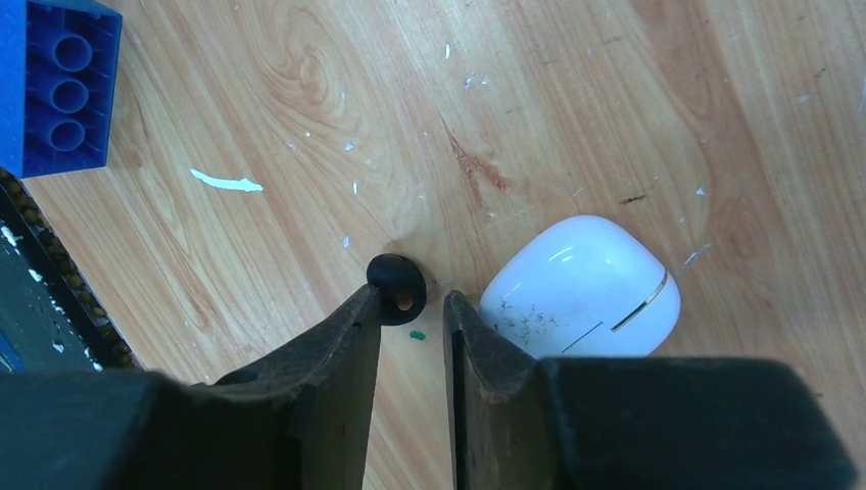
> The blue block at <61, 33> within 6 centimetres of the fingers' ends?
no
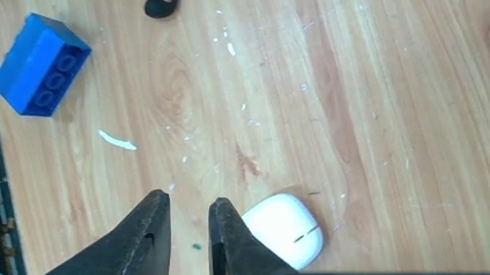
> The blue toy brick at <47, 54> within 10 centimetres of the fingers' ends?
no
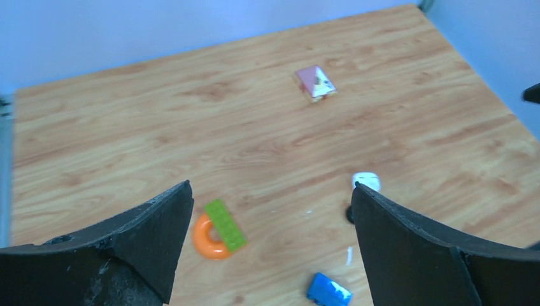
> The blue toy brick at <326, 293> within 20 centimetres of the fingers' ends?
no
